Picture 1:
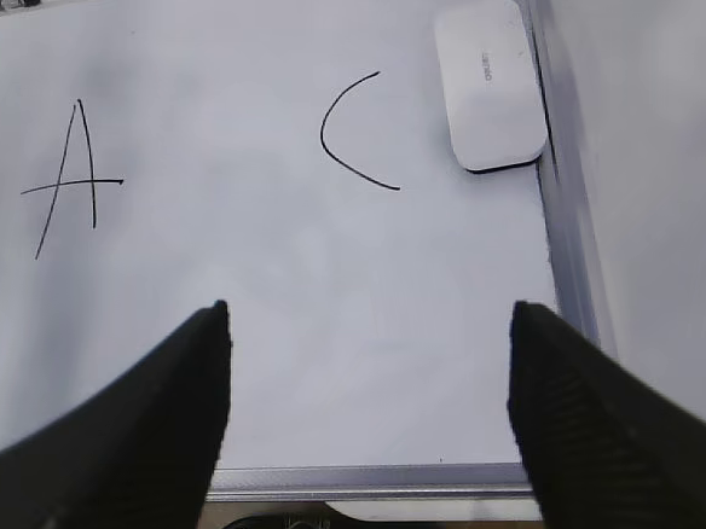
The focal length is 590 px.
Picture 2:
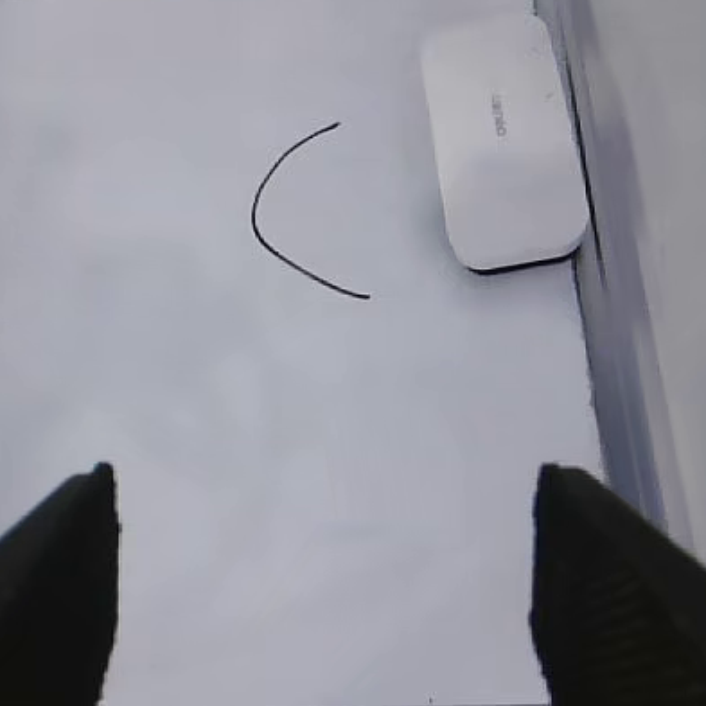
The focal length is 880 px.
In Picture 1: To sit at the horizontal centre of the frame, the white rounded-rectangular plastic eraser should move left.
